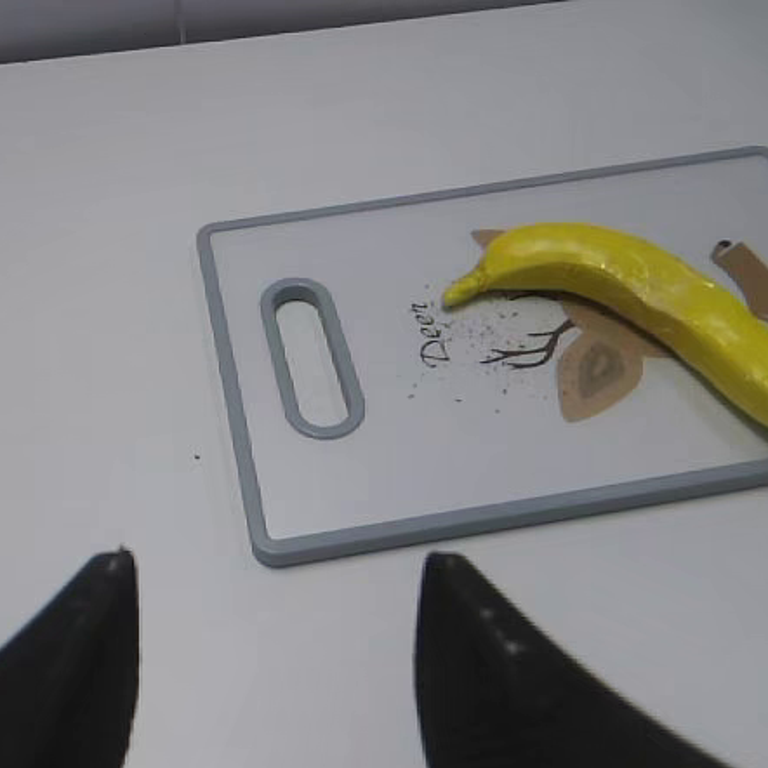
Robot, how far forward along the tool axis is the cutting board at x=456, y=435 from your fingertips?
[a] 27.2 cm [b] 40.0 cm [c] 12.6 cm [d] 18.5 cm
[a] 27.2 cm
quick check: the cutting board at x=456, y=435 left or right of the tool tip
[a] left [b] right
[b] right
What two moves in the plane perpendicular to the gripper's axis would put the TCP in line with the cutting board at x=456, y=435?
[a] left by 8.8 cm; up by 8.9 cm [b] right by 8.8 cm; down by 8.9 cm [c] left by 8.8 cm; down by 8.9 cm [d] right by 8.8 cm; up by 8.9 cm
[b] right by 8.8 cm; down by 8.9 cm
